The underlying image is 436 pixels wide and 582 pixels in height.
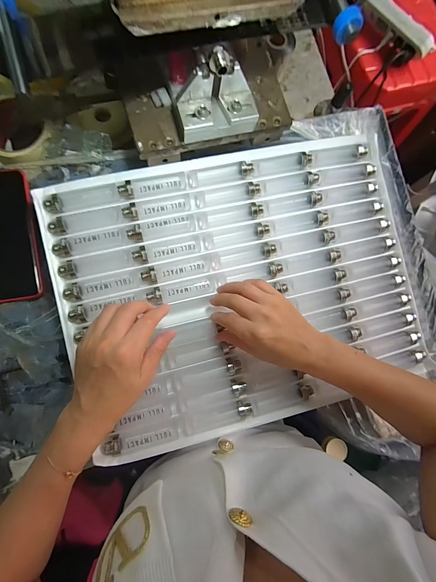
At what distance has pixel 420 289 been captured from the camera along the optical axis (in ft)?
1.387

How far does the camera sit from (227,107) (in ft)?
1.096

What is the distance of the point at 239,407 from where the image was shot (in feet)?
1.107

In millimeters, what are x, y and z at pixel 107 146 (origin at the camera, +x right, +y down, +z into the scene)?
(-155, -200, 400)

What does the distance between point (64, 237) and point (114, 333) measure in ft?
0.506

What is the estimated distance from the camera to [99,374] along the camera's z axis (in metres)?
0.240

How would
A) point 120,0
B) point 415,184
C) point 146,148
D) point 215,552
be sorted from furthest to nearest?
point 415,184, point 146,148, point 120,0, point 215,552

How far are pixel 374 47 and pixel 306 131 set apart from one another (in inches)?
20.80

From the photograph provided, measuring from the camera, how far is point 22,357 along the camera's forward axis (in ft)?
1.096

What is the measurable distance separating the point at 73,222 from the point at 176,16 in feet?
0.724

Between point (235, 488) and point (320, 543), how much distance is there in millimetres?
73

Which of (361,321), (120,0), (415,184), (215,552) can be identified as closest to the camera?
(215,552)

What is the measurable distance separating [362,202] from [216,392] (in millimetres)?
321

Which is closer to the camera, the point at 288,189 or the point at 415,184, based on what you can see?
the point at 288,189

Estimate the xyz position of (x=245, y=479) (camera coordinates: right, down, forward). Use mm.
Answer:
(25, 171, 241)

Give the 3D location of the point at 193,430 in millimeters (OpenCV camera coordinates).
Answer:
(-29, 168, 324)

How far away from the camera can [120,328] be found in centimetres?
25.7

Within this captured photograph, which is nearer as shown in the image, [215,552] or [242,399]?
[215,552]

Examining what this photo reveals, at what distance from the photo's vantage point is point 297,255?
36.9cm

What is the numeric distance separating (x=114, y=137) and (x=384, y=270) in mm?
463

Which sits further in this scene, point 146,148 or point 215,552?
point 146,148

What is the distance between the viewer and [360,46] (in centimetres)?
72.9

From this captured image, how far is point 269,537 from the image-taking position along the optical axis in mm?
193
